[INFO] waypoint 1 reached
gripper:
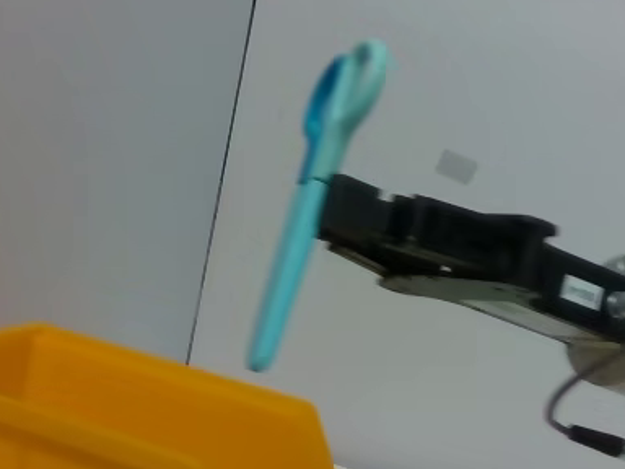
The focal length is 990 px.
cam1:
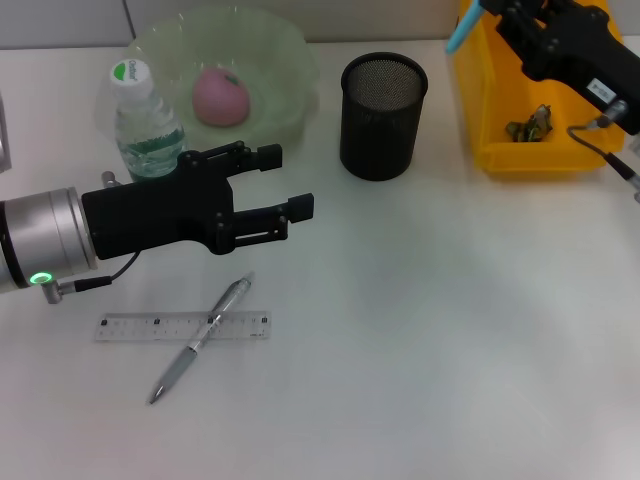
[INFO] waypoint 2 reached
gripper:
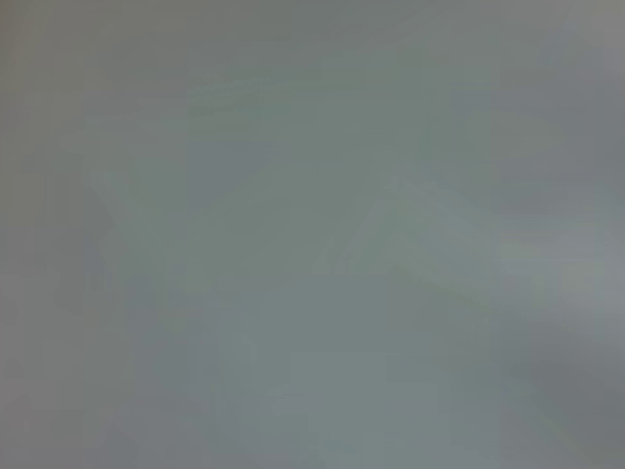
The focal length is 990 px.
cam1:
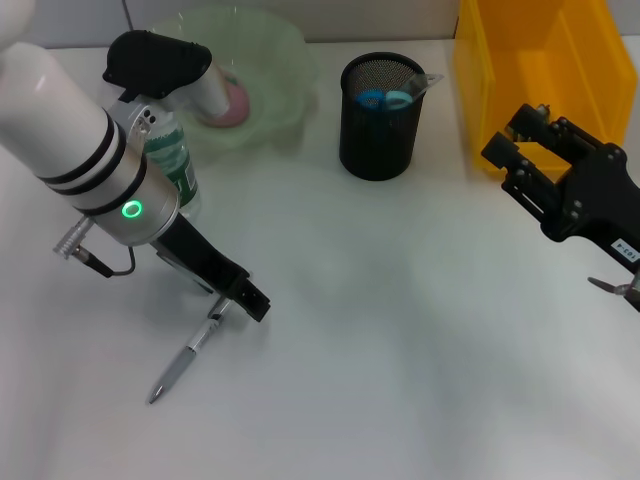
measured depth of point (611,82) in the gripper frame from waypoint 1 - 758 mm
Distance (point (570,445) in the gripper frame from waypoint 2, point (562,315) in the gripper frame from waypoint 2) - 29 mm
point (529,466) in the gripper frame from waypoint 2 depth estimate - 216 mm
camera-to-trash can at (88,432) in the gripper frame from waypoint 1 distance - 415 mm
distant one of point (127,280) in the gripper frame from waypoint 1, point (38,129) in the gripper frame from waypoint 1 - point (127,280) in the gripper frame from waypoint 1
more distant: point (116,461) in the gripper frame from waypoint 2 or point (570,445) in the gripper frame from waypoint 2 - point (570,445) in the gripper frame from waypoint 2
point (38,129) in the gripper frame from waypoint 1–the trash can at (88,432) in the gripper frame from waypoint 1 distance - 239 mm
